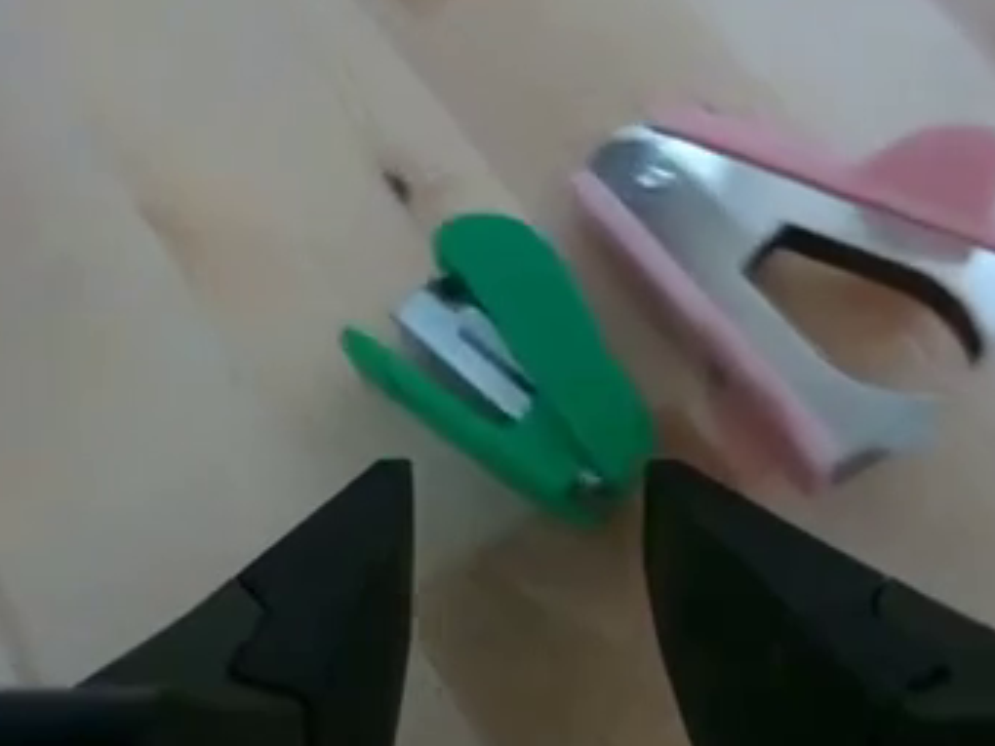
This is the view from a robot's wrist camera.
Question: Cropping steadily from the left border, which object starts losing pixels first: the pink stapler remover at (744, 258) or the small green stapler at (501, 361)?
Options: the small green stapler | the pink stapler remover
Answer: the small green stapler

Question: If this photo were flipped horizontally, left to right, would the small green stapler at (501, 361) be on the left or right side of the pink stapler remover at (744, 258)?
Options: right | left
Answer: right

